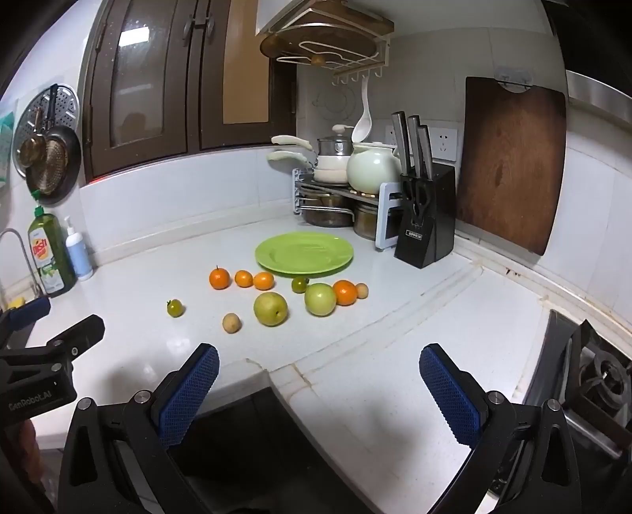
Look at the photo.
### If the knife block located at (426,236) stays put and the green apple located at (271,306) is nudged sideways toward it, is the green apple located at (271,306) nudged right or left?
right

### If the column index for the teapot located at (371,165) were accidentally copied from the green apple located at (271,306), would it be too small or too large, with columns numbered left to right?
too small

### To make 'the knife block located at (426,236) is ___ the camera than the green apple located at (271,306)' false, which would you put in the blank, closer to or farther from?
closer to

### If the camera may only move in a straight line, which of the knife block located at (426,236) or the green apple located at (271,306) is the longer trip to bump?
the knife block

